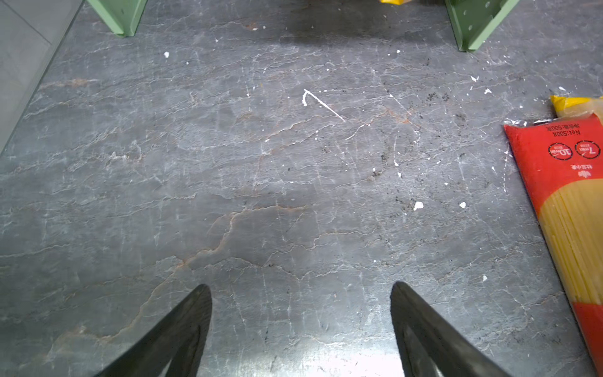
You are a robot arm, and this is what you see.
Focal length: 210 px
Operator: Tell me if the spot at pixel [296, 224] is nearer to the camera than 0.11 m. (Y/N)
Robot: N
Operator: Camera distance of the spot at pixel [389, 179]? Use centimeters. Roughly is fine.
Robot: It's roughly 25 cm from the lens.
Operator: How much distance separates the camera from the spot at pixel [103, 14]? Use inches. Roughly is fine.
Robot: The depth is 10 in.
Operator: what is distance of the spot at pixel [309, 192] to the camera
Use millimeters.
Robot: It's roughly 239 mm from the lens.
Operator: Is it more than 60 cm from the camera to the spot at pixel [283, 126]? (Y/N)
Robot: N
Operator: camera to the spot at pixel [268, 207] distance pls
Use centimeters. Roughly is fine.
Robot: Approximately 23 cm.
